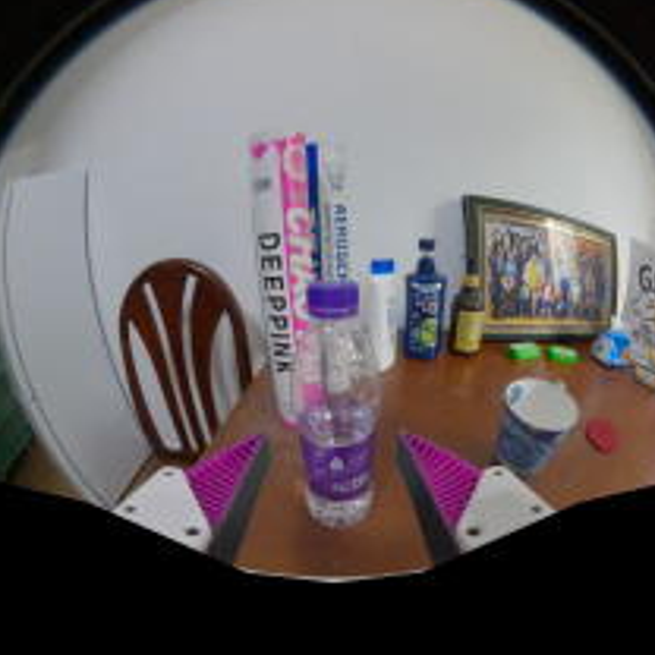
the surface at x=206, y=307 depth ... 61 centimeters.
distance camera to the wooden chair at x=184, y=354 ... 65 centimeters.
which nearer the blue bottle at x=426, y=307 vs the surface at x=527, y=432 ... The surface at x=527, y=432.
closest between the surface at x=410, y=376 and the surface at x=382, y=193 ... The surface at x=410, y=376.
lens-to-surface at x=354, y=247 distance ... 64 centimeters.
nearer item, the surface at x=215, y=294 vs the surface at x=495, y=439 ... The surface at x=495, y=439.
